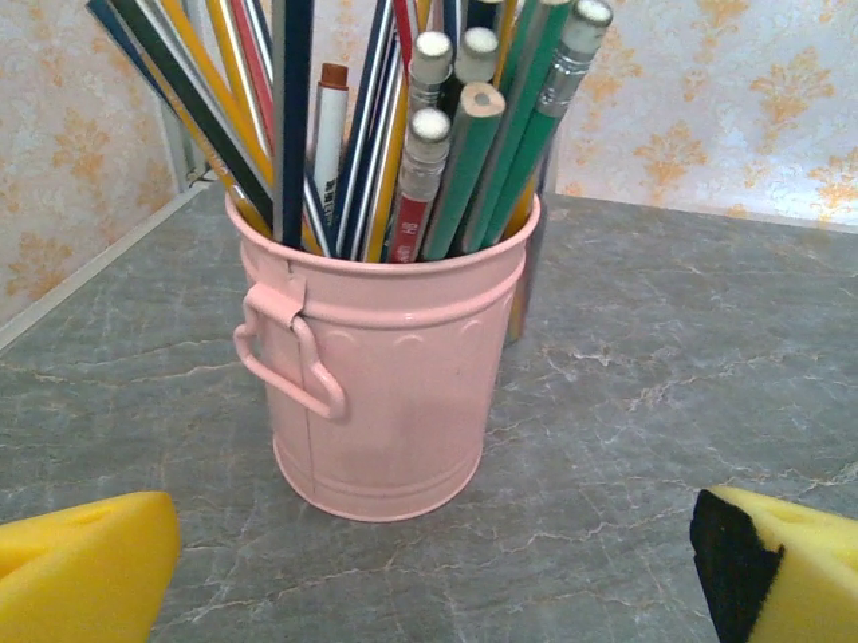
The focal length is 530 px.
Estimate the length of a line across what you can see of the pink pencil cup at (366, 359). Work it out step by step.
Real size ~ 8.6 cm
Endpoints: (241, 359), (499, 361)
Size in pixels = sqrt((499 - 241)**2 + (361 - 359)**2) = 258 px
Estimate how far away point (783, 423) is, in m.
0.255
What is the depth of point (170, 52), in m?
0.123
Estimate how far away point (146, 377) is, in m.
0.253
